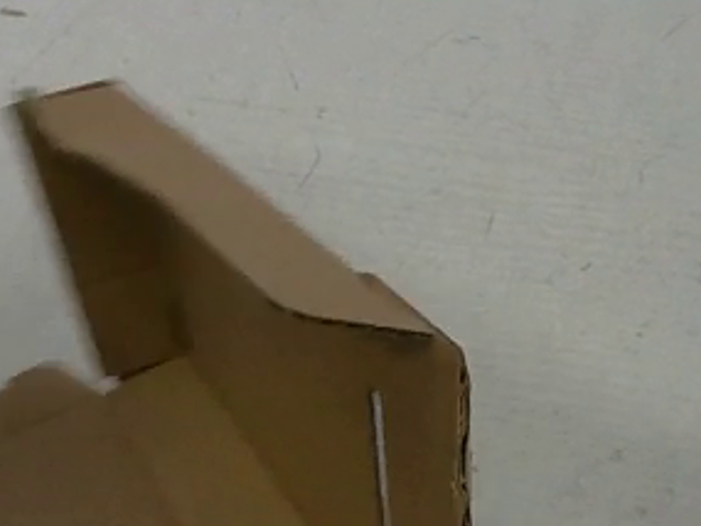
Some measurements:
What is the distance between the camera and the surface at x=623, y=156? Report lengths in centimeters. Round it. Digits only. -> 30
What's the range from the camera to the surface at x=653, y=379? Report lengths in centimeters. Round it. Digits only. -> 27
What's the depth of the surface at x=485, y=217 in this frame? Report lengths in centimeters. Round it. Digits only. -> 30
Please compute the straight-line distance between the surface at x=601, y=99 and the surface at x=335, y=30. Report lengths in centimeters. Round it. Digits only. -> 10
How far is the surface at x=335, y=30 from where the picture was taken? Report lengths in centimeters. Round it. Digits only. -> 35
Depth estimate for the surface at x=426, y=264, please. Report lengths in centimeters. Round it. Digits only. -> 30
Find the depth of the surface at x=689, y=30. Report lengths in centimeters. Round it. Digits only. -> 32
The surface at x=601, y=99 is how far from the camera? Report lengths in centimeters. Round it. Digits only. -> 31
